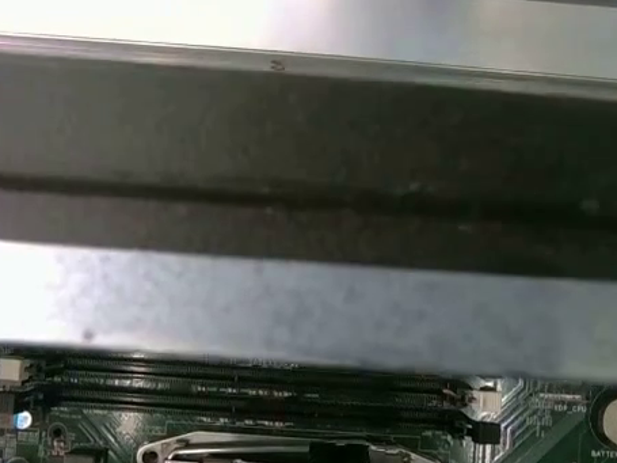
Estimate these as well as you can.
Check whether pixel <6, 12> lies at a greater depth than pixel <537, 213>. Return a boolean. True
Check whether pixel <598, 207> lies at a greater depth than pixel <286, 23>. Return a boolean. False
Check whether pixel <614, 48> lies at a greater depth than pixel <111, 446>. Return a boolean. True
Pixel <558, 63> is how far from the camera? ~222mm.
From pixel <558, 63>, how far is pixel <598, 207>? ~216mm.
